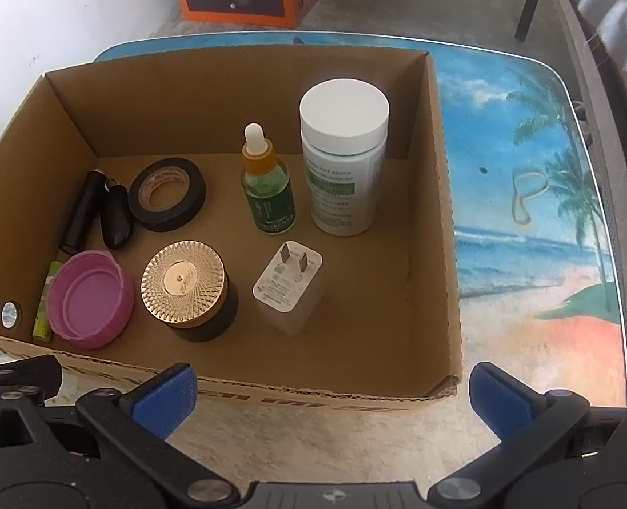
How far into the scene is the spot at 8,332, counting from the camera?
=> I'd estimate 26.7 cm.
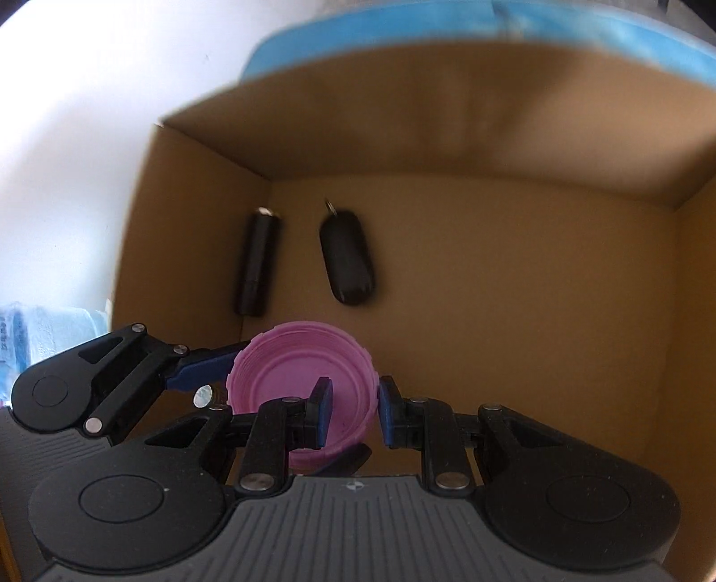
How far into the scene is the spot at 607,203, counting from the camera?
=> I'd estimate 15.3 cm.
